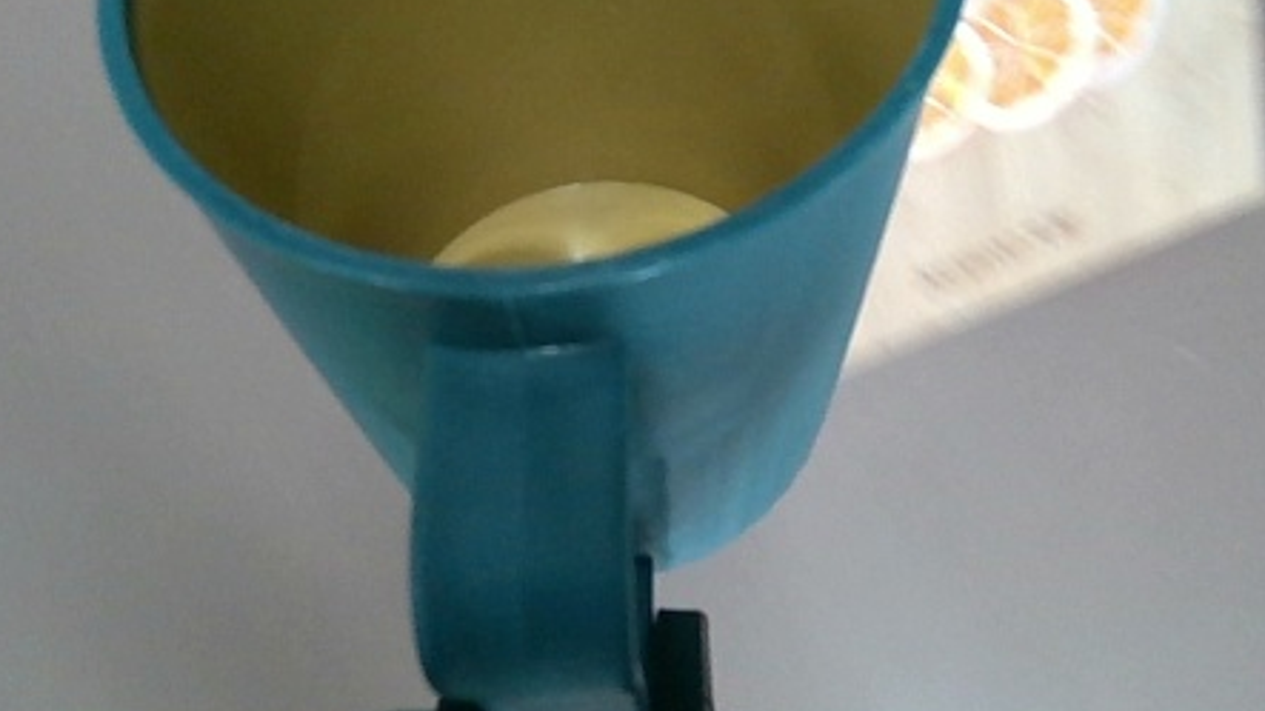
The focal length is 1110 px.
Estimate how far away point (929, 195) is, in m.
0.43
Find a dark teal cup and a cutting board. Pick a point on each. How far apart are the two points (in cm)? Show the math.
Dark teal cup: at (529, 1), depth ≈ 15.5 cm
Cutting board: at (1012, 215), depth ≈ 44.6 cm
Gap in the image plane ≈ 16.1 cm
Depth gap = 44.6 − 15.5 = 29.1 cm
Straight-line distance = √(gap in the image plane² + depth gap²) = √(16.1² + 29.1²) = 33.3 cm
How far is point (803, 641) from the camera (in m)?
0.55
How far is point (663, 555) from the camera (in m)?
0.15
